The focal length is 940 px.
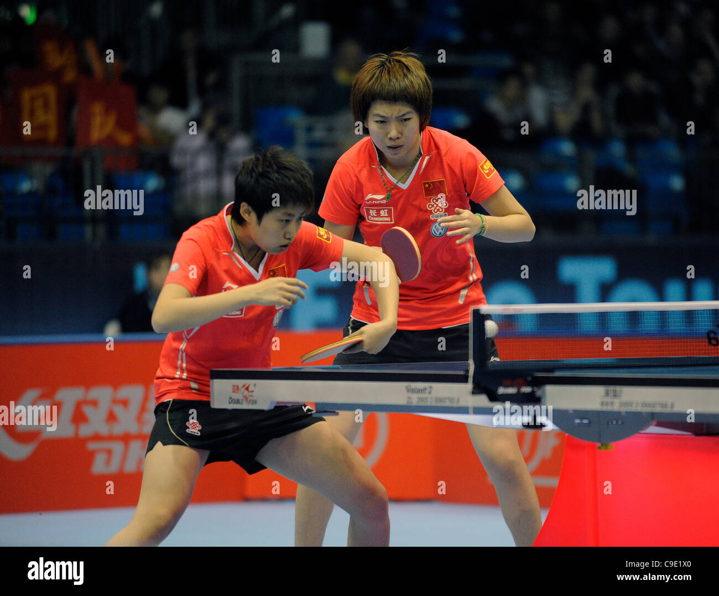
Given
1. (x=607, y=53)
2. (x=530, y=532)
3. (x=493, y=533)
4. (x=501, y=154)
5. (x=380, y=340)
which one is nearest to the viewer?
(x=380, y=340)

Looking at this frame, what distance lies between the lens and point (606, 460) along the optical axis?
11.2ft

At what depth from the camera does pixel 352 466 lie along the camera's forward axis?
3045 mm

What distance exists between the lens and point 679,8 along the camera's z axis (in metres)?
11.0

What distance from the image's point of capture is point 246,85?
9859 mm

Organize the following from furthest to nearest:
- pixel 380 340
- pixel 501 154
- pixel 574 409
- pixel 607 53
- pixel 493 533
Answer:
pixel 607 53 → pixel 501 154 → pixel 493 533 → pixel 380 340 → pixel 574 409

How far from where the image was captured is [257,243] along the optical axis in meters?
2.98

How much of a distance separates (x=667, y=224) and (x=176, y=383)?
6.97 meters

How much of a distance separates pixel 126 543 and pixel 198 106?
6.69 m

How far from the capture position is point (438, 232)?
3.46m

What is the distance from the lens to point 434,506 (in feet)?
19.4

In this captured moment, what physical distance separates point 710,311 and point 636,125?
20.2 feet

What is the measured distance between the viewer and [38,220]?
775 cm

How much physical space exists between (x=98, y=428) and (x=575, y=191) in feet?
16.8

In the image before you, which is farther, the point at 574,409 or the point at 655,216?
the point at 655,216

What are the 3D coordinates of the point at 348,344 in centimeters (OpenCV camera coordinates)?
(-3, 14, 285)

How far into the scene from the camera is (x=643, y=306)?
9.36 feet

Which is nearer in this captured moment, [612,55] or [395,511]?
[395,511]

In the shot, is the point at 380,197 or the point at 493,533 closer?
the point at 380,197

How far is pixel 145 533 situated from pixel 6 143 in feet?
20.7

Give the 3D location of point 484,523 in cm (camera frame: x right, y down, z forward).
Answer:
(72, 129, 540)

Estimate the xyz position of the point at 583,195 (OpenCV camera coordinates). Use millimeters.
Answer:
(2036, -936, 8578)

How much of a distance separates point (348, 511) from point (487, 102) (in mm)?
7041
